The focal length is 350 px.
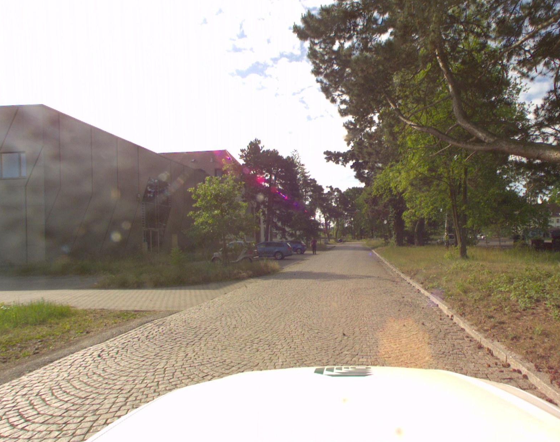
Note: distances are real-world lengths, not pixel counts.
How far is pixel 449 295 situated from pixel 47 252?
2473cm

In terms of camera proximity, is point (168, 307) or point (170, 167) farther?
point (170, 167)

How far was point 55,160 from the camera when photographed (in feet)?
83.3

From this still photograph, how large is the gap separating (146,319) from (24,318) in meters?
2.54

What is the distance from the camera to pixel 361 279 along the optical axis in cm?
1220

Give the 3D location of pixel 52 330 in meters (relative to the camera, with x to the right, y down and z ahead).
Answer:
(-4.09, 2.02, 7.18)

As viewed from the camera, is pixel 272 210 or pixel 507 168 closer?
pixel 507 168

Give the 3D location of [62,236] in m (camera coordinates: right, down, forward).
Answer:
(-13.80, 1.09, 25.51)

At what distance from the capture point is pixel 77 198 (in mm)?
26934

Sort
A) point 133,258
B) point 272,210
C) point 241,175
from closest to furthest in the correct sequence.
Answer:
1. point 133,258
2. point 272,210
3. point 241,175

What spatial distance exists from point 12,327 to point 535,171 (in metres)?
16.4

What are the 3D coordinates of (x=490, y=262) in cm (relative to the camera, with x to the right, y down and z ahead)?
(872, 167, 1308)

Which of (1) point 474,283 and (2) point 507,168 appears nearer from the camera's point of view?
(1) point 474,283

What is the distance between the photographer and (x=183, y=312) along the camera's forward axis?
313 inches

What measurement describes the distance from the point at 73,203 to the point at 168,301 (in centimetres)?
2018

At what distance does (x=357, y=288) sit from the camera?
395 inches

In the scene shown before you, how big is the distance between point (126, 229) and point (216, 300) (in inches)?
980

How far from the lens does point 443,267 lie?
12105 mm

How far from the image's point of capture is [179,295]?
424 inches

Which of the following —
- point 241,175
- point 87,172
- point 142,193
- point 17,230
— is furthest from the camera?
point 241,175

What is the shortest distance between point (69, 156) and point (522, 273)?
91.4 ft

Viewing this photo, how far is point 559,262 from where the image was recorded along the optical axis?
1036cm

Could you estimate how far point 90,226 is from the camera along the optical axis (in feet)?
91.7
